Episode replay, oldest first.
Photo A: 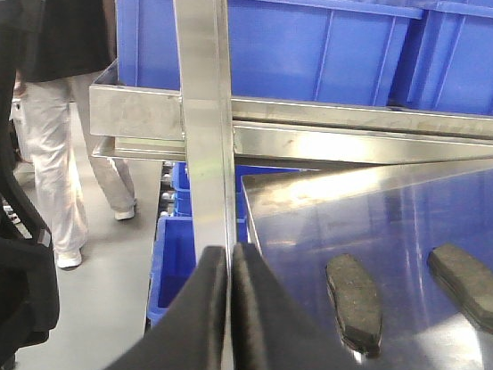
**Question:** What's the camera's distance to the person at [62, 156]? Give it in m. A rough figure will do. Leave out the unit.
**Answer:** 1.51

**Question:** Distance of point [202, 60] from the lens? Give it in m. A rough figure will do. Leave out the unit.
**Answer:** 0.54

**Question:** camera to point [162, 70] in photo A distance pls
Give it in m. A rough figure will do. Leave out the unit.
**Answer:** 0.67

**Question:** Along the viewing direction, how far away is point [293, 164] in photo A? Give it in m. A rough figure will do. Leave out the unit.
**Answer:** 0.63

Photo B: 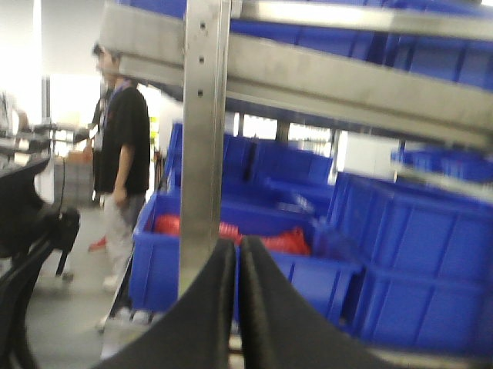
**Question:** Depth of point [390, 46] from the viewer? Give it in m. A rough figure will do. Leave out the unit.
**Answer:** 0.77

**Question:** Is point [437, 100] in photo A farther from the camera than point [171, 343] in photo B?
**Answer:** yep

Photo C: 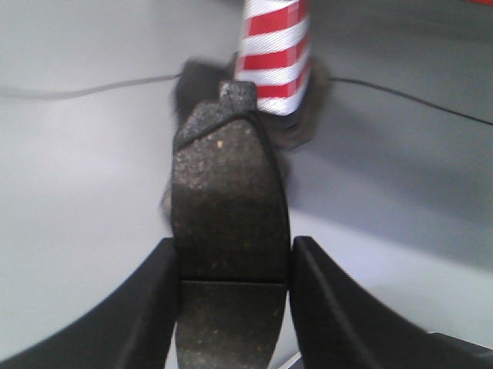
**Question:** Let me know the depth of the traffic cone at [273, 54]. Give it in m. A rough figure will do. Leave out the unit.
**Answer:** 1.05

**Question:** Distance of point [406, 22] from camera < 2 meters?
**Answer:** yep

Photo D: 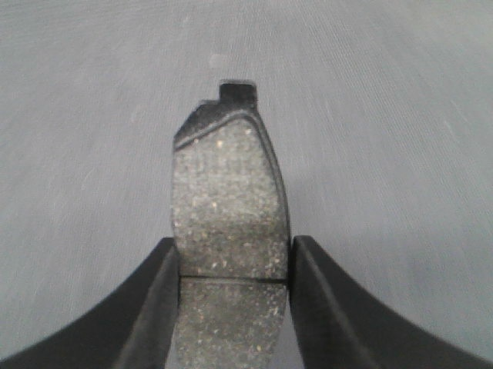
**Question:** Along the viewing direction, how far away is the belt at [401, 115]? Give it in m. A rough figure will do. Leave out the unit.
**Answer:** 0.28

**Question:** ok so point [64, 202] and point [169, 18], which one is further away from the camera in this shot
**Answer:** point [169, 18]

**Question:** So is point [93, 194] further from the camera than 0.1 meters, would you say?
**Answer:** yep

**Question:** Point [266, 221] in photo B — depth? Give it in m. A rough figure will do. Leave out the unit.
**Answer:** 1.10

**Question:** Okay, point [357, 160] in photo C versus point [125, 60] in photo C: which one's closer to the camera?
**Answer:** point [357, 160] in photo C

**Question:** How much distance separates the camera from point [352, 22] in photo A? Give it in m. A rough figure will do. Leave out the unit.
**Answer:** 0.65

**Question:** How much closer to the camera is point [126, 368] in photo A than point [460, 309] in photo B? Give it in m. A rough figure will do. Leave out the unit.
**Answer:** 0.74

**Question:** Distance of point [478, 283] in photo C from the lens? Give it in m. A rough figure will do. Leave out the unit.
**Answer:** 1.09

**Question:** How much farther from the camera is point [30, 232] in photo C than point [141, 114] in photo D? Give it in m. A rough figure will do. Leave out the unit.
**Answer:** 0.95

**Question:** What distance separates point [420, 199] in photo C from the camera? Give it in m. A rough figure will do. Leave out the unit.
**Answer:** 1.20

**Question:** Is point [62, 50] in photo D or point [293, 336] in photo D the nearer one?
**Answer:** point [293, 336] in photo D

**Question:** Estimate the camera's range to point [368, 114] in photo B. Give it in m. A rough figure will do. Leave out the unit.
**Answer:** 0.68

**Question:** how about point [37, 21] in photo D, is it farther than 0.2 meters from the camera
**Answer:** yep

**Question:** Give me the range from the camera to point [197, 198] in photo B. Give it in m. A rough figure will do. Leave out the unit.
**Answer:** 0.62

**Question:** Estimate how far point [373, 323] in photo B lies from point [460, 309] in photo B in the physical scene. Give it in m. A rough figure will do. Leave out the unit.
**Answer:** 0.19

